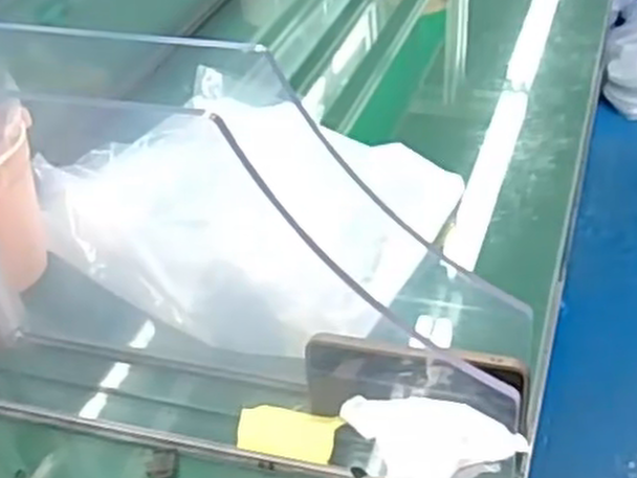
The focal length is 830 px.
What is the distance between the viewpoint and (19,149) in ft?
2.52

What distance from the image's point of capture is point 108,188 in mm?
927

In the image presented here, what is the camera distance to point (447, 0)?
2.62 m

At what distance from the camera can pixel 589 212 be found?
87.07 inches

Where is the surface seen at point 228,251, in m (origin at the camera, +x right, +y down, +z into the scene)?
(-0.079, 0.012, 0.749)

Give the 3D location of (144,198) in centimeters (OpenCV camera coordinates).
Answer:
(-18.8, -4.4, 92.2)

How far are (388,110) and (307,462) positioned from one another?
2288 millimetres

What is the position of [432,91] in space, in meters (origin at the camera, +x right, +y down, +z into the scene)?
(0.393, -0.502, 2.820)

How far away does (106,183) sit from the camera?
0.94 metres

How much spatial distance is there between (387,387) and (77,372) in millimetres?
327

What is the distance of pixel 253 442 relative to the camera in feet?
2.10

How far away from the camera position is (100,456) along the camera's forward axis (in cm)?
94.6

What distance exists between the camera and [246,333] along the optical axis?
0.73 meters

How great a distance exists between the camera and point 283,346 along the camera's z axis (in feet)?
2.39

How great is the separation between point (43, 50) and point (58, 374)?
46.4 centimetres
